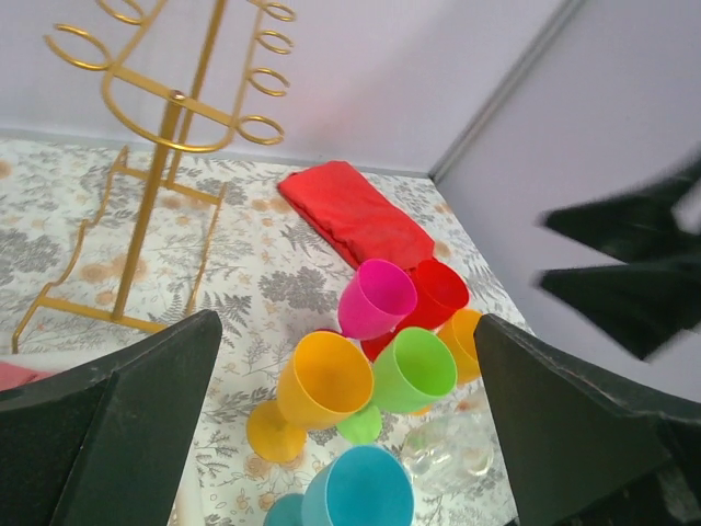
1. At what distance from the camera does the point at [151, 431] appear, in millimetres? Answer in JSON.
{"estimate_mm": 101}
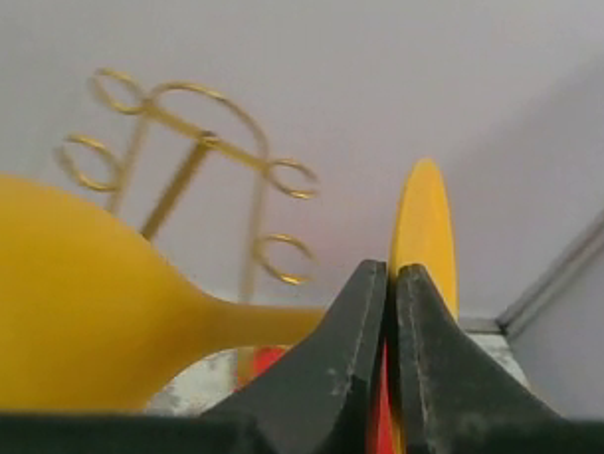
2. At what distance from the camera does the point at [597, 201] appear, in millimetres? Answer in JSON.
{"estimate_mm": 1007}
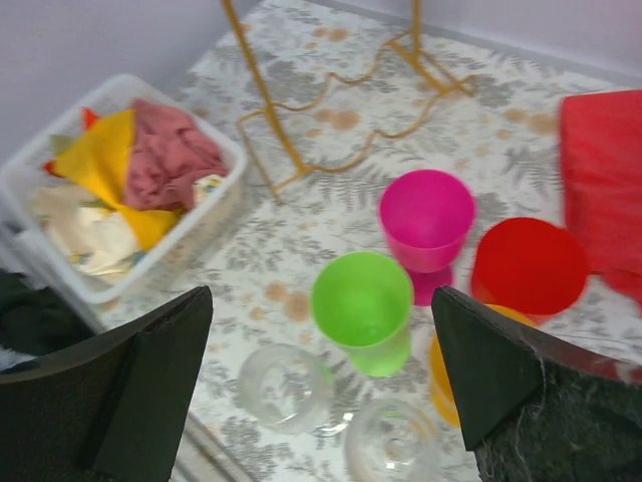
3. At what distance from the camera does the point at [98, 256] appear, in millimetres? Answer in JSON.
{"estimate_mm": 484}
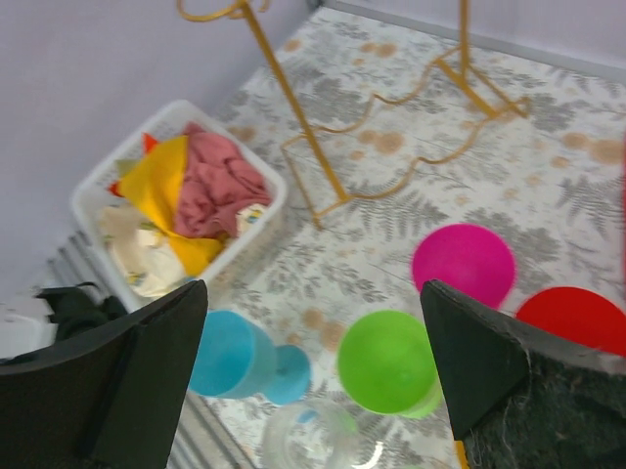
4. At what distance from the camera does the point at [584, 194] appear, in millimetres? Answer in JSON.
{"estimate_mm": 476}
